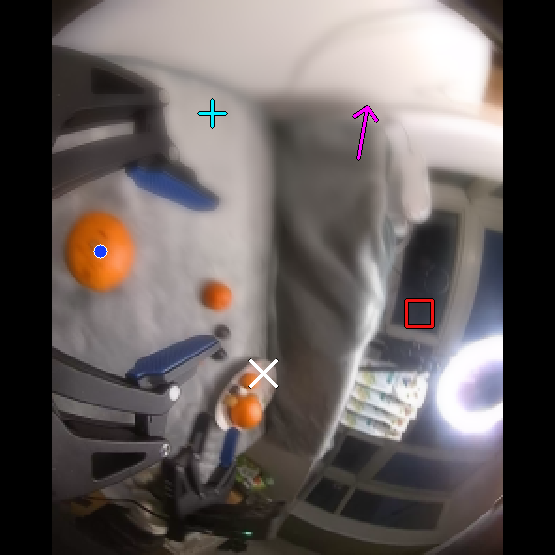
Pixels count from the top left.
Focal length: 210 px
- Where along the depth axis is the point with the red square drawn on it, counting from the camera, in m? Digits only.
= 0.925
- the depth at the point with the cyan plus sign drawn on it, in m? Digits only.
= 0.233
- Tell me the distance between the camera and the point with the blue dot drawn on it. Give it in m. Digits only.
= 0.135
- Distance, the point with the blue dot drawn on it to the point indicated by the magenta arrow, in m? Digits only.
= 0.427
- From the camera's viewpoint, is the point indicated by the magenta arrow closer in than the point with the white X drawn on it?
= yes
